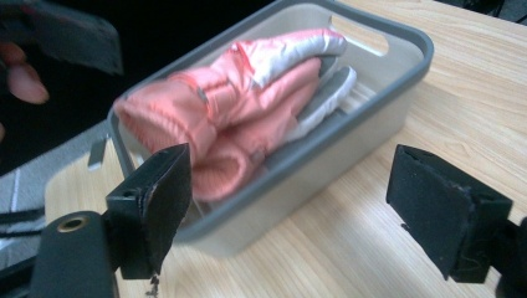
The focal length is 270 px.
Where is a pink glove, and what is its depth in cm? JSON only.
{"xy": [183, 108], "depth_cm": 16.2}
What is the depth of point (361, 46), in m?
0.29
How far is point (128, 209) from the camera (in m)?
0.06
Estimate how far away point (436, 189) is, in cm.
7.3
